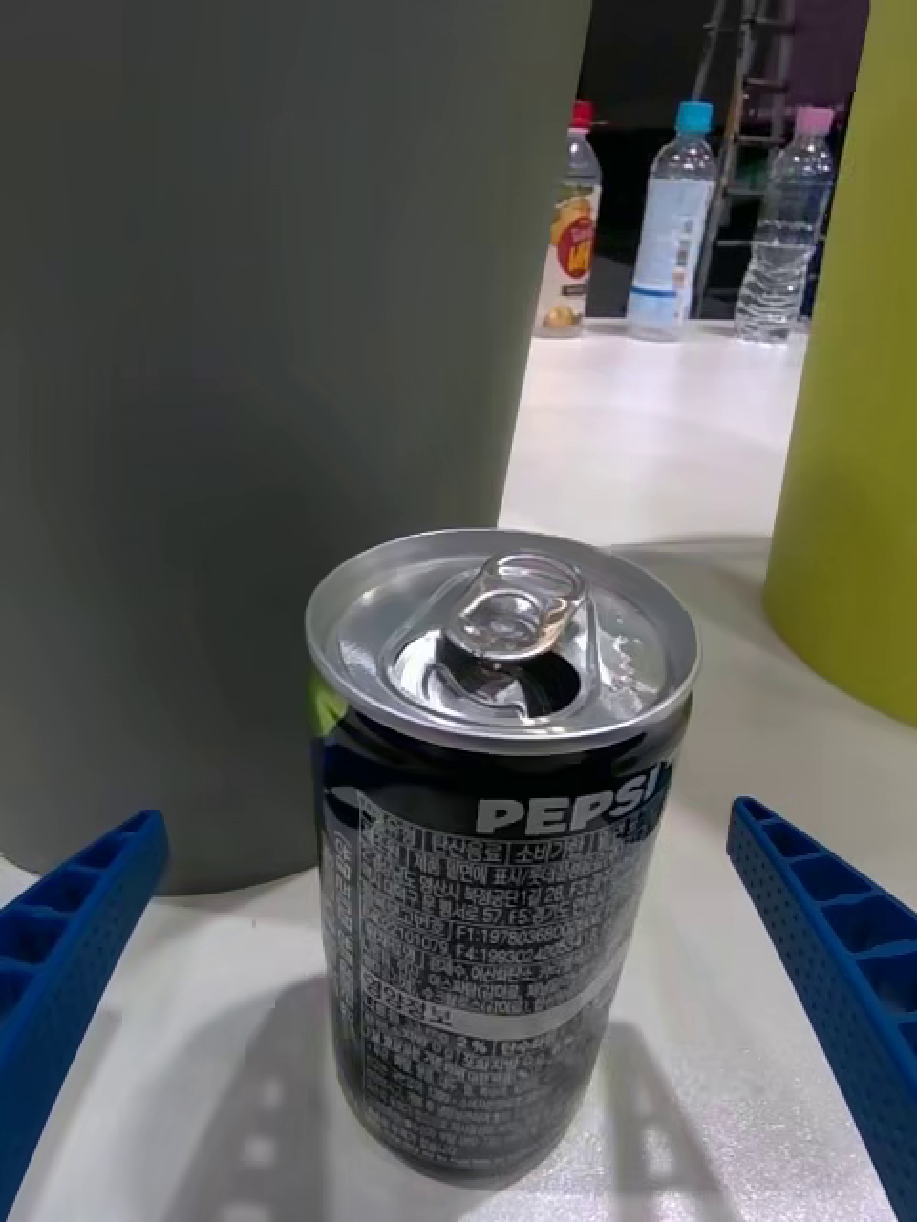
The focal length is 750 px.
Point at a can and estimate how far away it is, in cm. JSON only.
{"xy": [497, 860], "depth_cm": 8.8}
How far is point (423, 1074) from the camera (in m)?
0.117
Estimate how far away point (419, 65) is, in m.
0.105
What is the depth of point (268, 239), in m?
0.107
